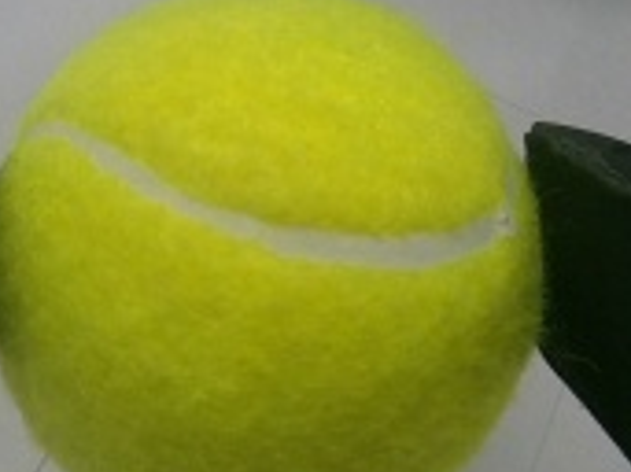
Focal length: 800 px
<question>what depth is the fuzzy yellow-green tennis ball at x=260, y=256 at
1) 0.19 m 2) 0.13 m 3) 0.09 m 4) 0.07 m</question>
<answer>4</answer>
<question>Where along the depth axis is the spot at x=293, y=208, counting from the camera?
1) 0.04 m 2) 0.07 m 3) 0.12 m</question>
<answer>2</answer>
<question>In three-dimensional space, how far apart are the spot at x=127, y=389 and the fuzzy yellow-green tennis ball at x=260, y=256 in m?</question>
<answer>0.02 m</answer>
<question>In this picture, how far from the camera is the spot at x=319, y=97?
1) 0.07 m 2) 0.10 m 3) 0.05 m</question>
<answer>1</answer>
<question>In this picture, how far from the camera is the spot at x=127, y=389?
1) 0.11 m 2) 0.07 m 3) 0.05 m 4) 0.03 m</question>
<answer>2</answer>
